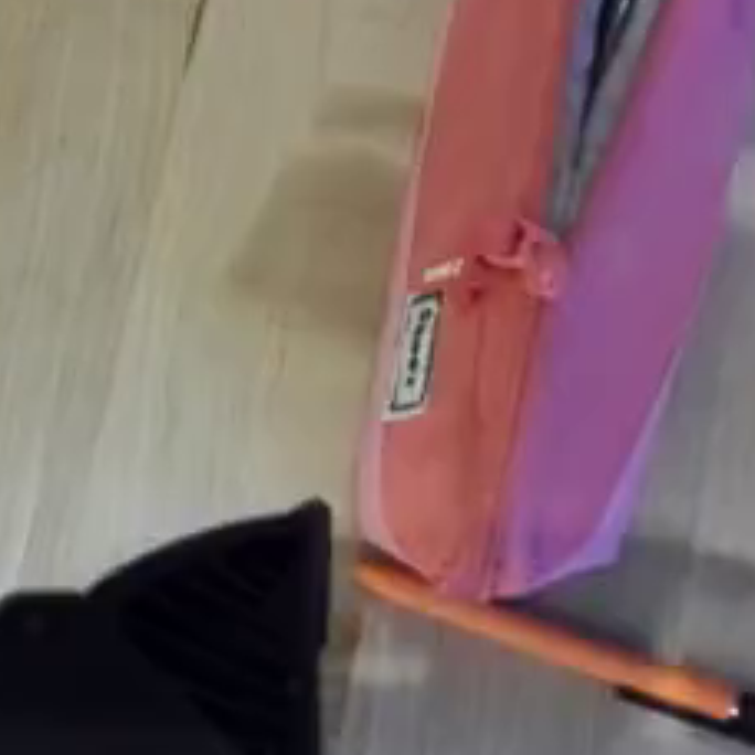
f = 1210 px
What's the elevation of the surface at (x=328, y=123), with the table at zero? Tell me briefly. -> Its height is 0mm.
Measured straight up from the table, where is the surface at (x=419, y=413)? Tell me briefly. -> Its height is 52mm.
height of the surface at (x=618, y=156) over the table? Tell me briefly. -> Its height is 86mm.
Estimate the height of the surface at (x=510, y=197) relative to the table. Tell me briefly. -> It's 91mm up.
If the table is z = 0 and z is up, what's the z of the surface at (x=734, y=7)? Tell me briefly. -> Its height is 70mm.
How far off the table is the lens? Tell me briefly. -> The camera is at 361mm.
